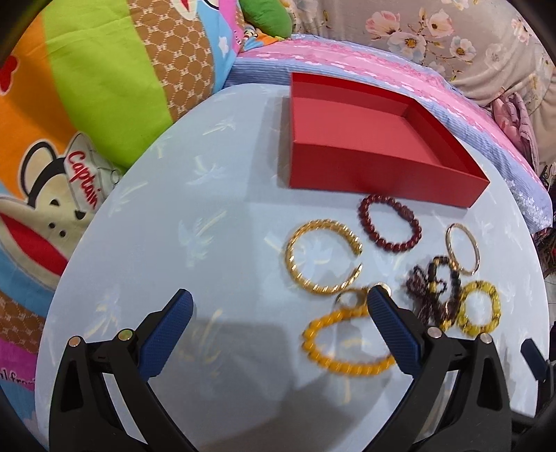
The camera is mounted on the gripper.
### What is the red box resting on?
The red box is on a pale grey table.

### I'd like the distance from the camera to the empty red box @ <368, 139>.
Approx. 10.1 inches

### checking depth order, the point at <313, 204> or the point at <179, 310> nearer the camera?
The point at <179, 310>

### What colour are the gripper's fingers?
Black

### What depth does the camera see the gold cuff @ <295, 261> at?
Approx. 6.0 inches

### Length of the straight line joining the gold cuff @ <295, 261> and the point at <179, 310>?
Approx. 3.4 inches

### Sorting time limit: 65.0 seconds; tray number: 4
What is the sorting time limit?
65.0 seconds

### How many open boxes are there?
One

